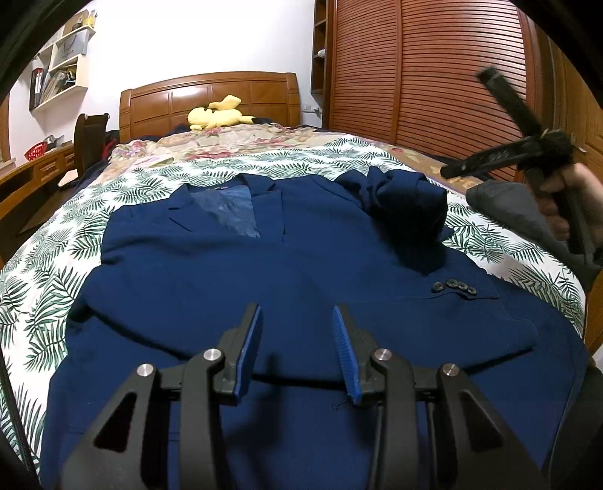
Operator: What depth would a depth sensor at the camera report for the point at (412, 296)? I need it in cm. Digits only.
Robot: 19.3
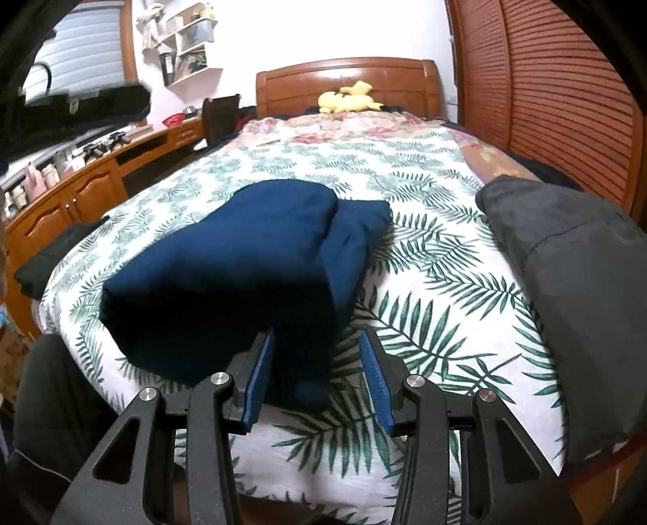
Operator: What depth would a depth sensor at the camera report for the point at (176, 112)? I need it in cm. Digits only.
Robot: 179.1
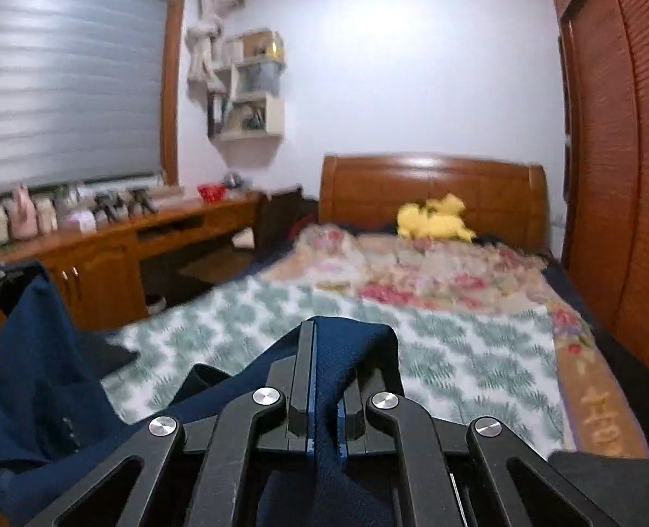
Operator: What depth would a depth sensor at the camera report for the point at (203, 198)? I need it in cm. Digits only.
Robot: 218.3
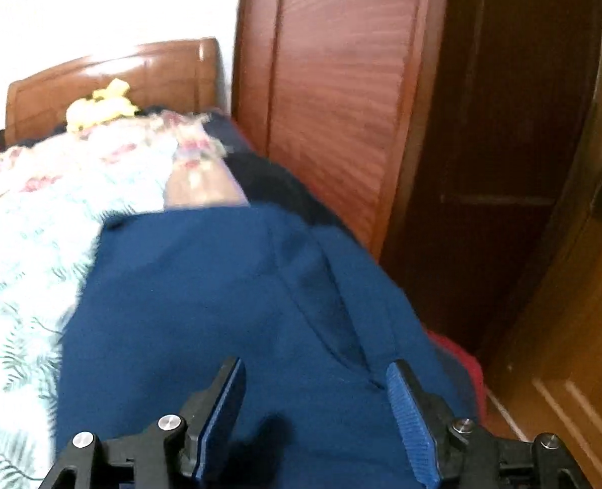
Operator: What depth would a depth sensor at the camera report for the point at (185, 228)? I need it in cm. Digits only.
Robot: 24.8
